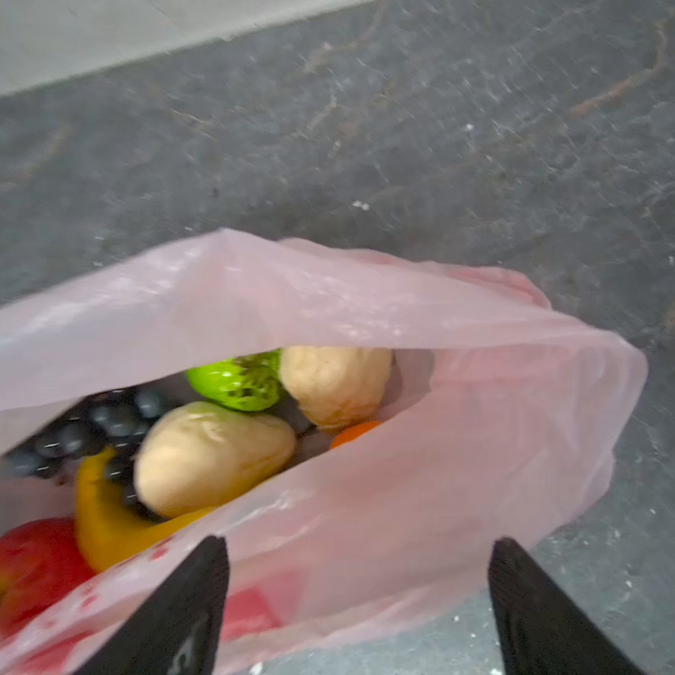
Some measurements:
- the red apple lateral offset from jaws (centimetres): left 18.5
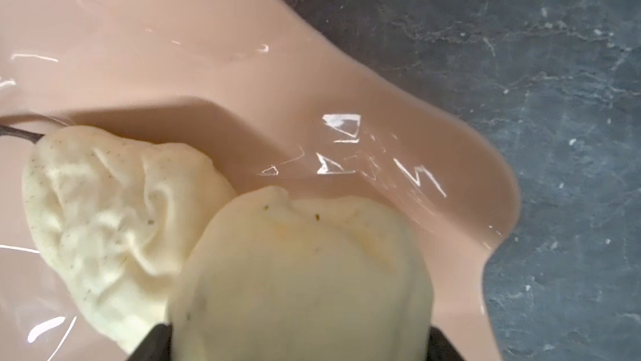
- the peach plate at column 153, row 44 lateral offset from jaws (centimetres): left 4.0
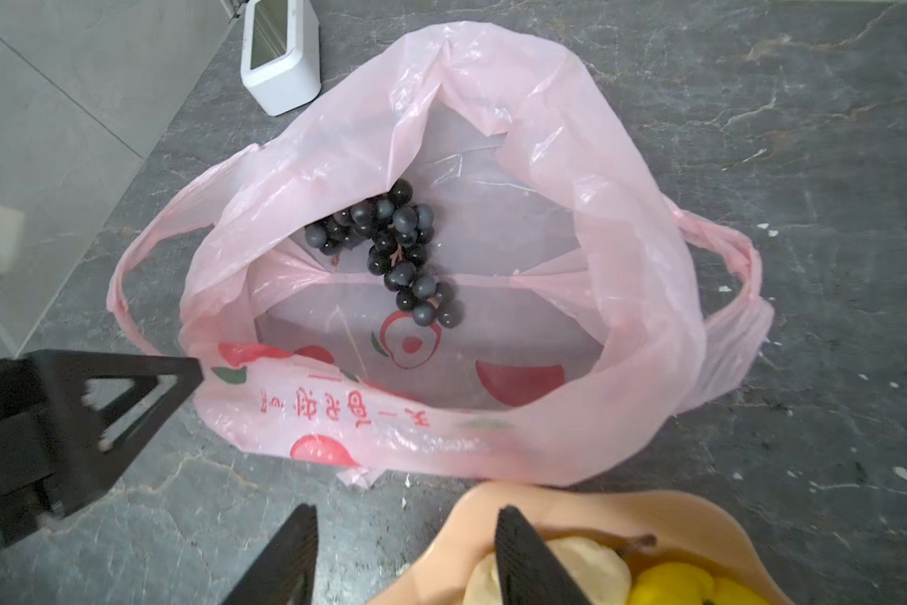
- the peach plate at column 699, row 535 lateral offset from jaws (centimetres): right 13.6
